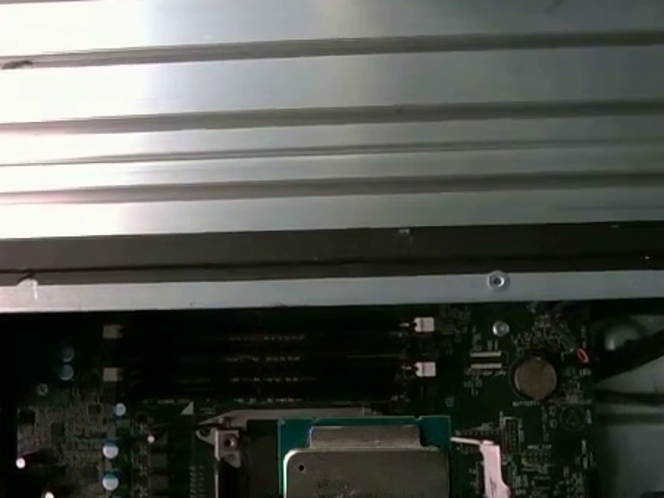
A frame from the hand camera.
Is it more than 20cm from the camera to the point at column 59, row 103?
Yes

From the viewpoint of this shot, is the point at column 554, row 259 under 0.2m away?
Yes

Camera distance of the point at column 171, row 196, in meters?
Depth: 0.324m.

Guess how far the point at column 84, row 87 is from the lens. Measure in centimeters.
Roughly 33.2cm from the viewpoint.

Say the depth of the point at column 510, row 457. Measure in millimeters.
The point at column 510, row 457 sits about 279mm away.

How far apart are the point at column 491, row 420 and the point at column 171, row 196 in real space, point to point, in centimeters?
roughly 20.6cm

